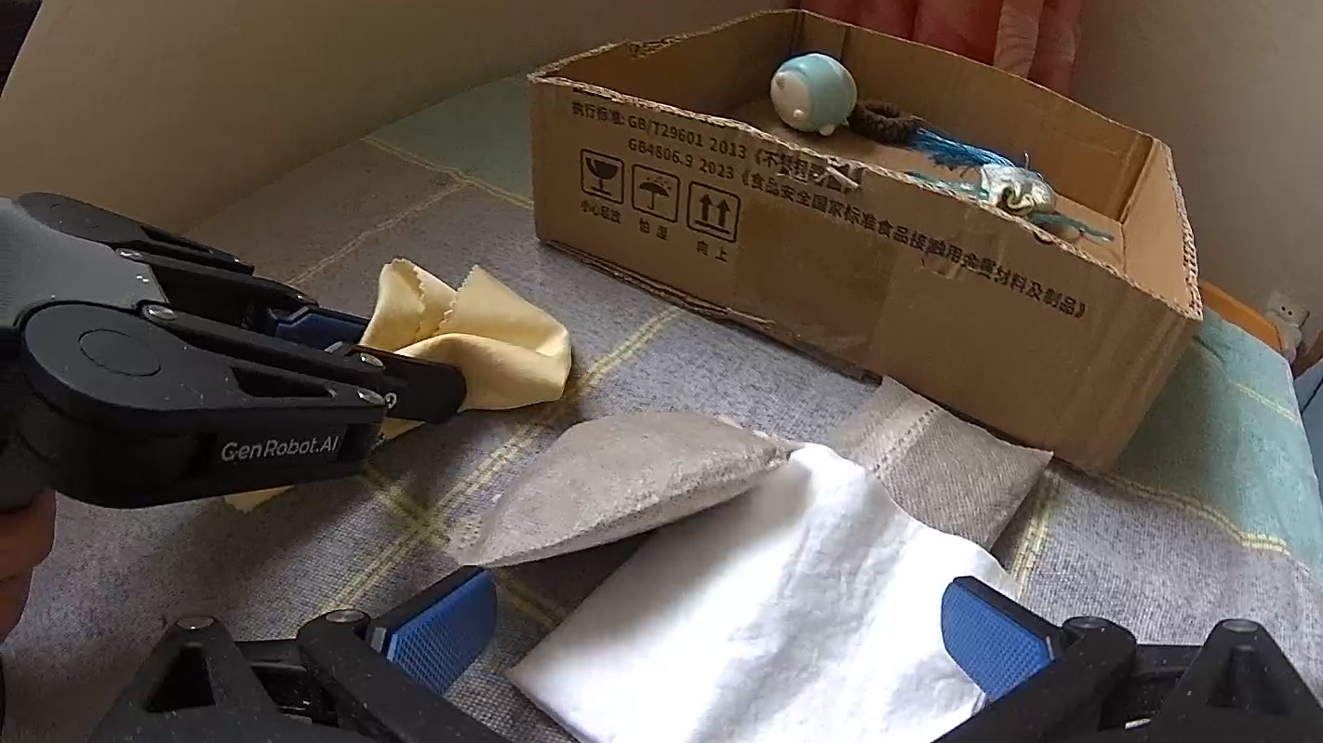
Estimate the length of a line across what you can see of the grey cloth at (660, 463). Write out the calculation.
Real size ≈ 7.1 cm
Edge pixels: (489, 514), (762, 434)
Size in pixels = sqrt((762 - 489)^2 + (514 - 434)^2) = 284 px
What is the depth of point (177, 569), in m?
0.156
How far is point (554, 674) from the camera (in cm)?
15.1
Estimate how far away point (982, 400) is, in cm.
22.4
